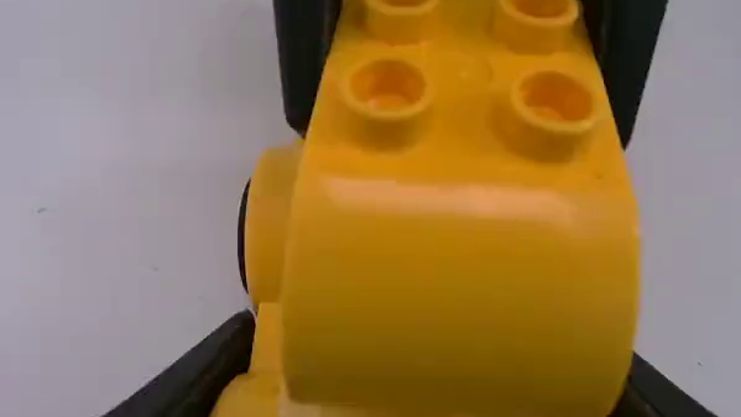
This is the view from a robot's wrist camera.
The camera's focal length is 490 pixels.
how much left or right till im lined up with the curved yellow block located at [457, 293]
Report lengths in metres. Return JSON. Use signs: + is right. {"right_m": 0.004}
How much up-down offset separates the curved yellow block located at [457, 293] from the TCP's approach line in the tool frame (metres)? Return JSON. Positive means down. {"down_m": -0.040}
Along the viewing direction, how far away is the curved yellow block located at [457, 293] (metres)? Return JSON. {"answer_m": 0.047}
